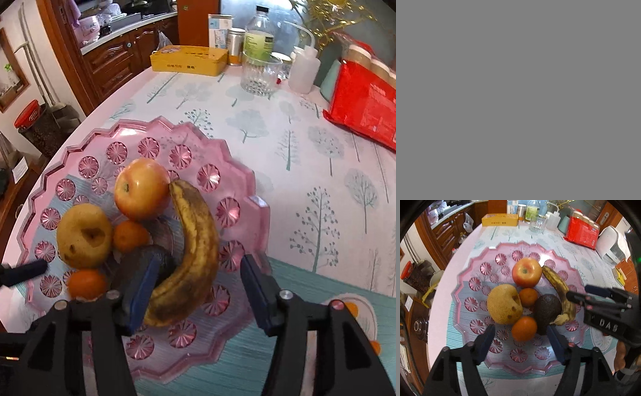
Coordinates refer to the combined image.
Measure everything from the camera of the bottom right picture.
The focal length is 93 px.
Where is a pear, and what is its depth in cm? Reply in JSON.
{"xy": [504, 304], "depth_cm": 13.7}
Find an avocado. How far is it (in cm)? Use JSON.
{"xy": [547, 310], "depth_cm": 15.5}
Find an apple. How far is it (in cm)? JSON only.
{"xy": [526, 274], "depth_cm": 17.4}
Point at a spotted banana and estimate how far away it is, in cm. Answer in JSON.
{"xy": [559, 290], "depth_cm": 18.0}
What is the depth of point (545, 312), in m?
0.156
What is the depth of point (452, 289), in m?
0.199
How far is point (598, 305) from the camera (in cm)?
7.7
